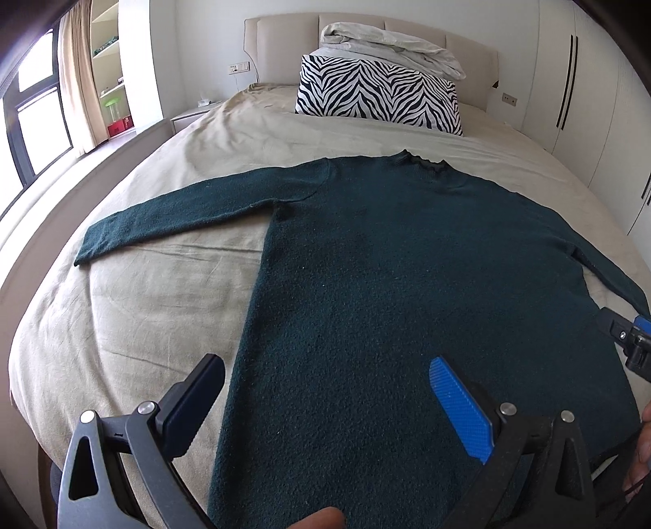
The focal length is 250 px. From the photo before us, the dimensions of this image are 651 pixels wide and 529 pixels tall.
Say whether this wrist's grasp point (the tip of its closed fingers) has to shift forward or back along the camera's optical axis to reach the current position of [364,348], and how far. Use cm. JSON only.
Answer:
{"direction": "forward", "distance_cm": 5.8}

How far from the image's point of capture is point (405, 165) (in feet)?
1.270

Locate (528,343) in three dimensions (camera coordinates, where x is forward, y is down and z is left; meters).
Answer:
(0.184, 0.063, -0.206)

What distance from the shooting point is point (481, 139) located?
65.2 centimetres

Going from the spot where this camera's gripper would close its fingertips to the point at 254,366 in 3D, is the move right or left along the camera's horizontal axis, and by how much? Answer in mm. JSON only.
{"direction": "left", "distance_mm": 54}

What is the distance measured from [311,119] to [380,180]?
1.428 ft

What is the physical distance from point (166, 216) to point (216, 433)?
290 mm

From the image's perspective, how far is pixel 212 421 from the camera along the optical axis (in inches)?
5.76

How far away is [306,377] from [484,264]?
0.760 ft

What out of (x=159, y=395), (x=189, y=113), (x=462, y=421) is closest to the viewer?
(x=462, y=421)

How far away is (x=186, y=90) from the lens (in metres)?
1.457

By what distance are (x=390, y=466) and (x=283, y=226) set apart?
253 mm

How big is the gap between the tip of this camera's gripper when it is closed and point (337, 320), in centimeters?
7.4

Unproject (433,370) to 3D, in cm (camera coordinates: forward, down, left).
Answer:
(10.4, 4.2, -5.1)

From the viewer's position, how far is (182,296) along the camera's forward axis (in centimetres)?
21.2

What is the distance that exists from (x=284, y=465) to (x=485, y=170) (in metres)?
0.638

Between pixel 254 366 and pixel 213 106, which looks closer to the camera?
pixel 254 366

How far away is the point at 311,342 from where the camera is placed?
0.190 m

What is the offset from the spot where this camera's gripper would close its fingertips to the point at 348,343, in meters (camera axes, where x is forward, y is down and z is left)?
(0.060, 0.013, -0.018)

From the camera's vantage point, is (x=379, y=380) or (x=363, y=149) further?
(x=363, y=149)

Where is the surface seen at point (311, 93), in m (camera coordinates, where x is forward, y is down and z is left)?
(0.661, -0.631, 0.050)

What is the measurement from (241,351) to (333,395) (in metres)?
0.079

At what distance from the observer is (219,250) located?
0.827 feet

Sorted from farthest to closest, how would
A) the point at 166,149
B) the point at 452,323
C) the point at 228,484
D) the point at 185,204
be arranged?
the point at 166,149 > the point at 185,204 > the point at 452,323 > the point at 228,484

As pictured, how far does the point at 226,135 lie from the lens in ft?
1.758

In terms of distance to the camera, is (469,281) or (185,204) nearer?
(469,281)

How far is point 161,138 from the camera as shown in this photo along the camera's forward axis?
133.5cm
